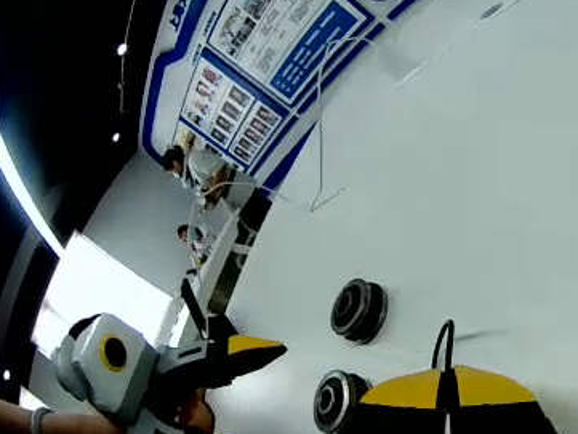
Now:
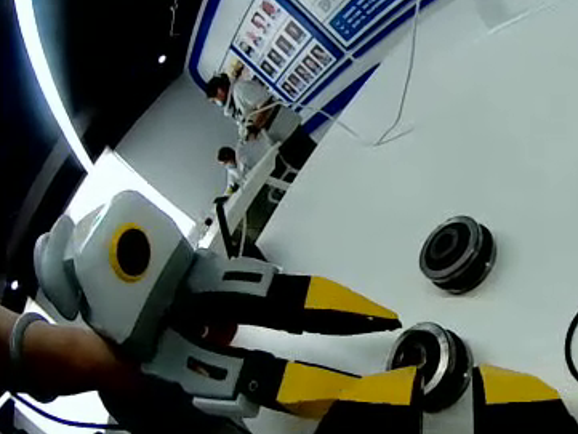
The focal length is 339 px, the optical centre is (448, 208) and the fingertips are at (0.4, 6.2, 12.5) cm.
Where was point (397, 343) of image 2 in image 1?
[318, 387]
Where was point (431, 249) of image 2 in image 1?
[336, 308]
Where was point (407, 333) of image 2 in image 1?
[324, 379]
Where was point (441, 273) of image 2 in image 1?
[343, 328]
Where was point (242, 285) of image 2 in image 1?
[191, 357]
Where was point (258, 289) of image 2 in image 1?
[201, 355]
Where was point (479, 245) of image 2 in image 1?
[368, 301]
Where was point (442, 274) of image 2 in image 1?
[345, 329]
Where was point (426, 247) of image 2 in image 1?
[334, 307]
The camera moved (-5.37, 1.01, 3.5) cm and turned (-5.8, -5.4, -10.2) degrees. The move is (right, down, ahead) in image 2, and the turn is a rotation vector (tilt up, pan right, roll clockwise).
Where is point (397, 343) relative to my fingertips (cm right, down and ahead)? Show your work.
In image 1: (318, 387)
Lens distortion: too large to triangulate
Depth by eye ~ 16.3 cm
Right of the camera ~ -2.6 cm
Down from the camera ~ 6.9 cm
From the fingertips = (right, down, depth) - fingertips = (-2.6, 6.9, 16.3) - (0.4, 6.2, 12.5) = (-3.0, 0.7, 3.8) cm
Between the fingers? no
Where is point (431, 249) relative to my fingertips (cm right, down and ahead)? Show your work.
In image 1: (336, 308)
Lens distortion: too large to triangulate
Depth by eye ~ 19.1 cm
Right of the camera = (x - centre x) * depth / focal length = (431 - 448) * 19.1 / 339 = -1.0 cm
Down from the camera = (y - centre y) * depth / focal length = (249 - 208) * 19.1 / 339 = 2.3 cm
From the fingertips = (right, down, depth) - fingertips = (-1.0, 2.3, 19.1) - (0.4, 6.2, 12.5) = (-1.4, -3.9, 6.6) cm
Between the fingers? no
